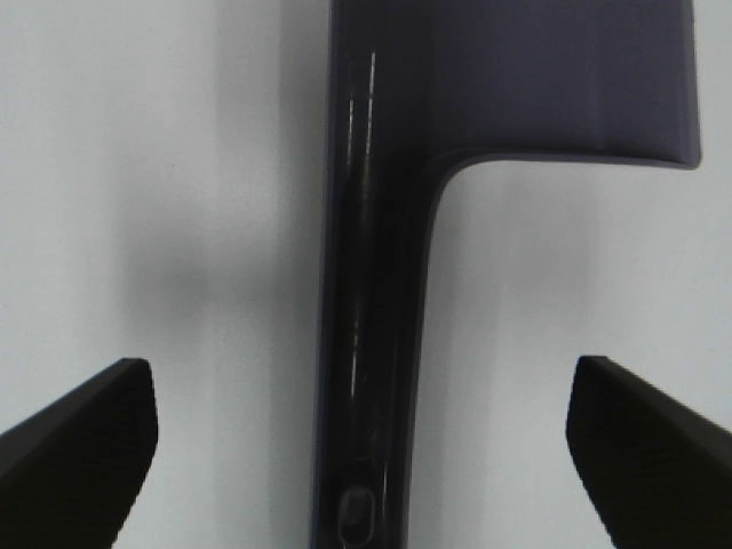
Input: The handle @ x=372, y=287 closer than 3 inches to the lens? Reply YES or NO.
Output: NO
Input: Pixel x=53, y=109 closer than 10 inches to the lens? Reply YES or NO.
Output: YES
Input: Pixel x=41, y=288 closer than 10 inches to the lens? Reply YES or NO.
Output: YES
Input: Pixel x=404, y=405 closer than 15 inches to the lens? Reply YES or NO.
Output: YES
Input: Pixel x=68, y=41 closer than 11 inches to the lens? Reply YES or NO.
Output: YES
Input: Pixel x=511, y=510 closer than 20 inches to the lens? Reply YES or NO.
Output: YES
